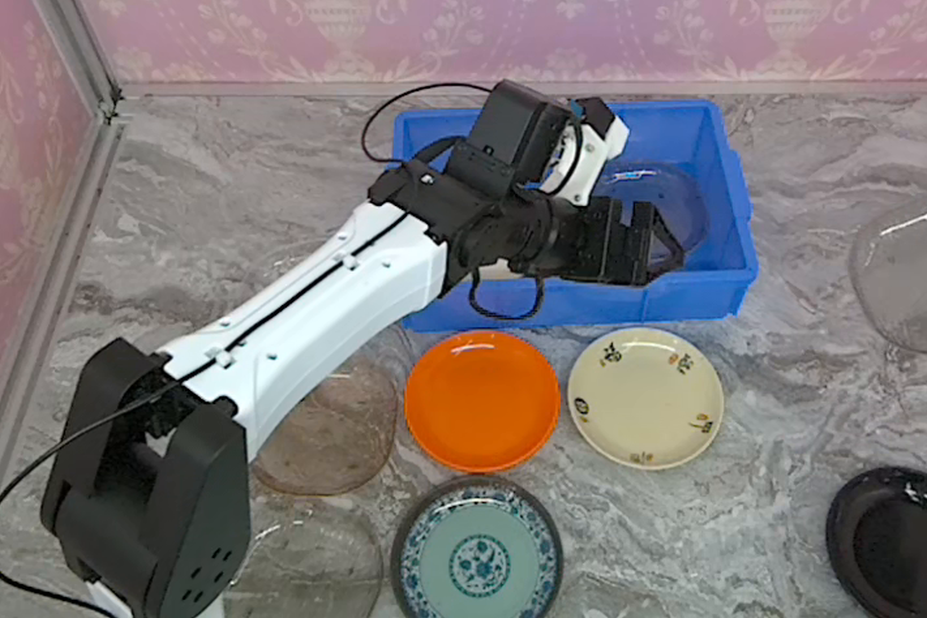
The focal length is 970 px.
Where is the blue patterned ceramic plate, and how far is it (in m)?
(477, 565), 0.858 m
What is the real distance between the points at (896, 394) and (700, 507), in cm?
23.9
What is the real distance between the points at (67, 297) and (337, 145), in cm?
34.6
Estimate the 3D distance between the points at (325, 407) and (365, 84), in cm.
46.4
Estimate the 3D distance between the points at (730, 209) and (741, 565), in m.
0.343
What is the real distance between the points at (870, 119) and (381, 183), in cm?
79.3
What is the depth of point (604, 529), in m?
0.883
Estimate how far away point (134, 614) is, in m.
0.496
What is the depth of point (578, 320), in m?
1.019
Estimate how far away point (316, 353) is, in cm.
52.2
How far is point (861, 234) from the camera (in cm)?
88.1
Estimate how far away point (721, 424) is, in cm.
92.9
